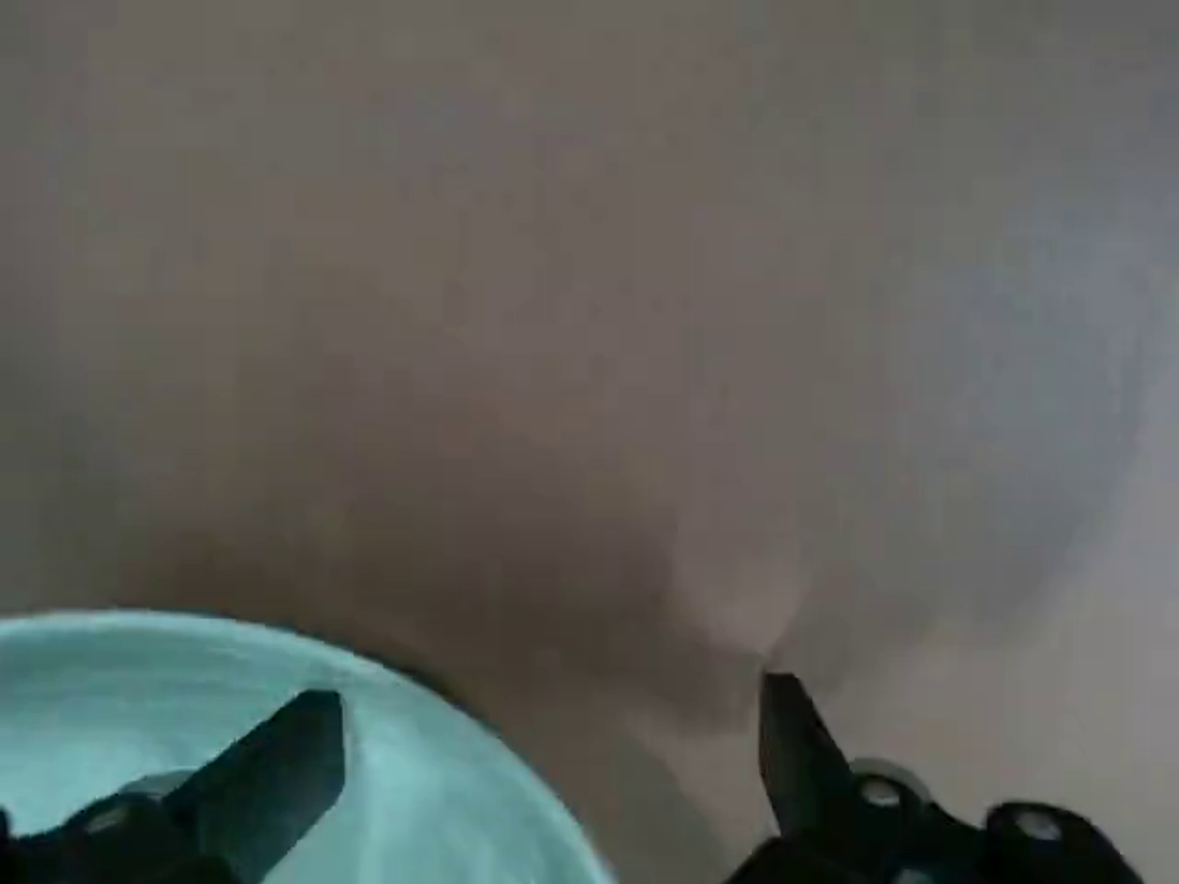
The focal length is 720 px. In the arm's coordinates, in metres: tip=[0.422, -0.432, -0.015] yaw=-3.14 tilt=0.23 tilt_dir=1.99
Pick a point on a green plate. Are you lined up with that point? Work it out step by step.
Green plate: pixel (433, 783)
Spot straight below the gripper: (554, 683)
Error right in the image ≈ -0.026 m
Error up in the image ≈ -0.013 m
Image right, in the arm's axes = (cos(yaw), sin(yaw)) = (cos(-3.14), sin(-3.14)) = (-1.000, -0.002)
Image up, in the arm's axes = (-sin(yaw), cos(yaw)) = (0.002, -1.000)
Move = error right × image right + error up × image up = -0.026 × (-1.000, -0.002) + (-0.013) × (0.002, -1.000) = (0.026, 0.013) m
New position = tip + move = (0.422, -0.432) + (0.026, 0.013) = (0.448, -0.419) m
Length of the move = √(0.026² + 0.013²) = 0.029 m
Lined up (within 0.02 m)? 0.029 ≥ 0.02, so no
